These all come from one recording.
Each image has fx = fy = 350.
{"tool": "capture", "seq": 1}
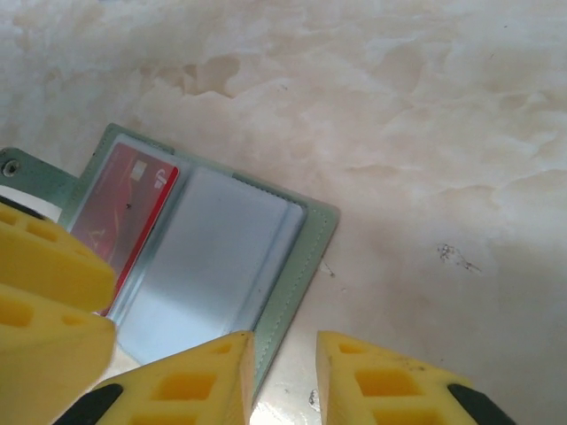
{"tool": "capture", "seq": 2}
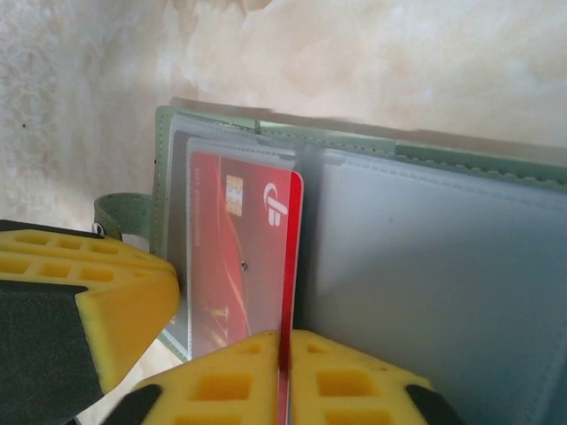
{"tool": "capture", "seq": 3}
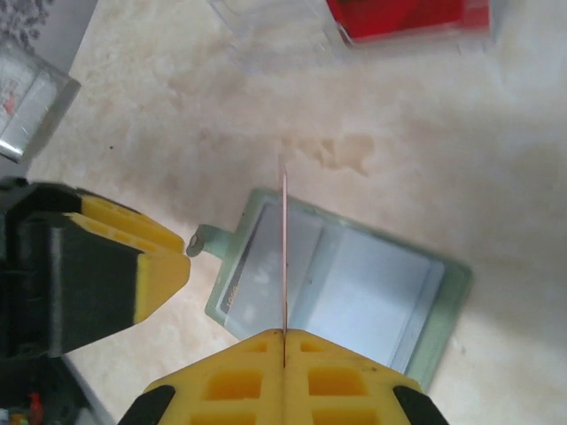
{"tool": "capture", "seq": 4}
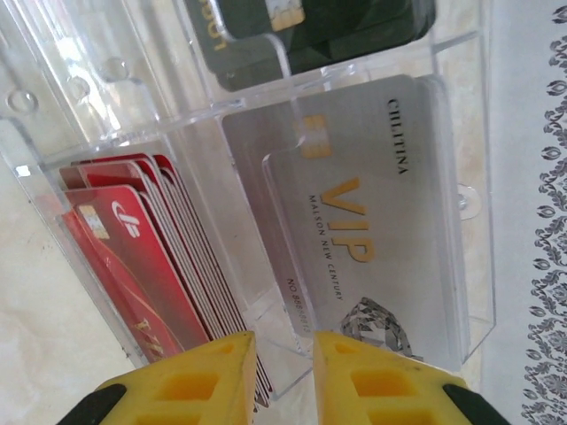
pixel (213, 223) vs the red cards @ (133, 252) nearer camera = The red cards @ (133, 252)
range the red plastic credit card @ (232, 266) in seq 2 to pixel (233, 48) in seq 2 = 0.072 meters
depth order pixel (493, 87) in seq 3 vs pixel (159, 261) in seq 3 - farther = Pixel (493, 87) in seq 3
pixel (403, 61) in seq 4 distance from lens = 0.229 meters
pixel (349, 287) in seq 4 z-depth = 0.111 meters
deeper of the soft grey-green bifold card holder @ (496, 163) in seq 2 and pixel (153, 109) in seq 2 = Pixel (153, 109) in seq 2
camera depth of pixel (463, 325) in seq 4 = 0.103 meters
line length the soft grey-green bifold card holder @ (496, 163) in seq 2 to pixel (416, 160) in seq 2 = 0.015 meters
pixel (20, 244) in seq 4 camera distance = 0.113 meters
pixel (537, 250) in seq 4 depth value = 0.366 meters
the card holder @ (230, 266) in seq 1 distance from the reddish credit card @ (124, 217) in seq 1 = 0.072 meters
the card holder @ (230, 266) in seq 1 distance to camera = 0.158 meters
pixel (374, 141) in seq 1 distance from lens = 0.155 meters
